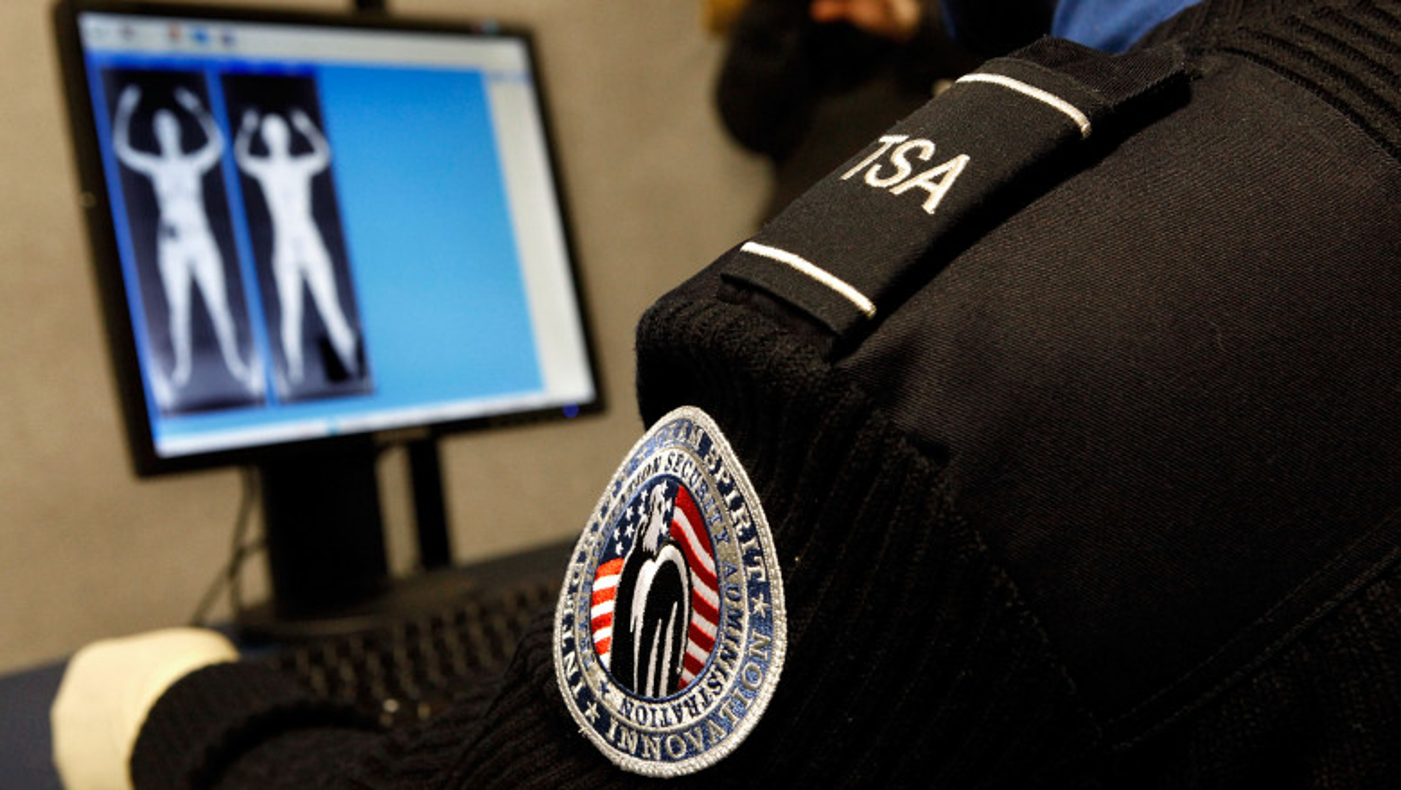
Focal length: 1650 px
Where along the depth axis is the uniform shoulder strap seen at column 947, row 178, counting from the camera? 40.9 centimetres.
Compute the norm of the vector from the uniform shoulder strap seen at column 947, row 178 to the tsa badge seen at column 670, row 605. They're about 12.7 centimetres apart.
